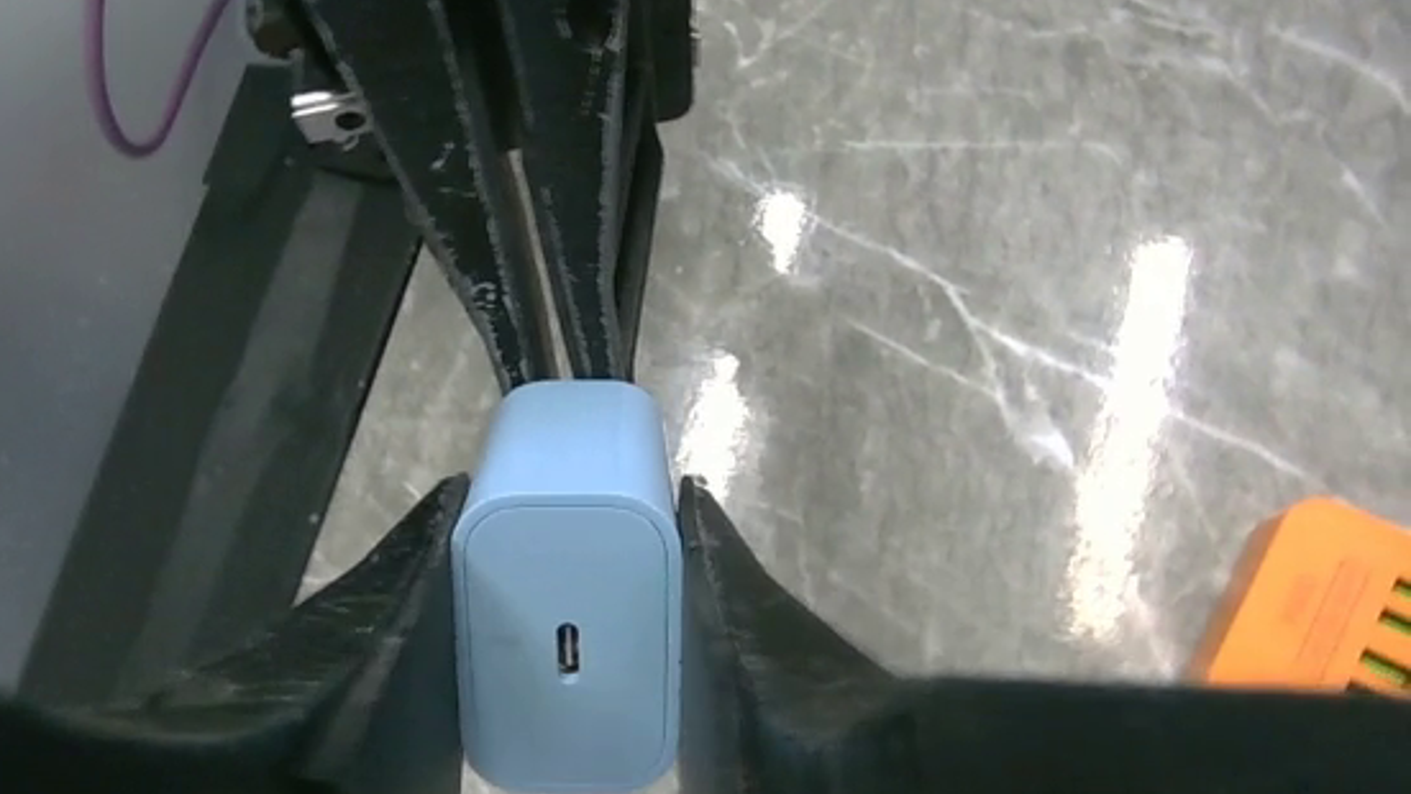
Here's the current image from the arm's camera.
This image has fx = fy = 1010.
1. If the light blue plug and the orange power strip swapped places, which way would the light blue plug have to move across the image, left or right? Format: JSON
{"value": "right"}
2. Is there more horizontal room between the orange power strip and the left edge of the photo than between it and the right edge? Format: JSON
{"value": "yes"}
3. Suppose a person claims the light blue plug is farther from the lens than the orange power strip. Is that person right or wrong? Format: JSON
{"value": "wrong"}
